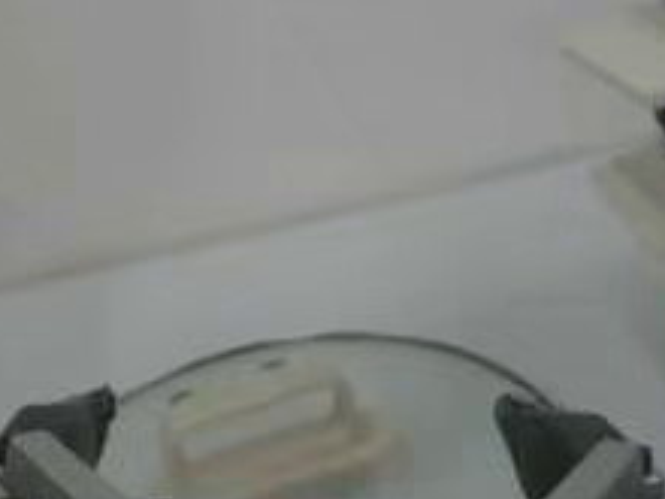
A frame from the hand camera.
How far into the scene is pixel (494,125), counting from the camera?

28.3 inches

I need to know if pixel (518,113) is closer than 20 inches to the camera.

nope

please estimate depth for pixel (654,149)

16.3 inches

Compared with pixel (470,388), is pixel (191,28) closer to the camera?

nope

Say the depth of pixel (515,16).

26.9 inches

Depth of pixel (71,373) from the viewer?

23.7 inches

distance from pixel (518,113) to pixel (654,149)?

12.2 inches

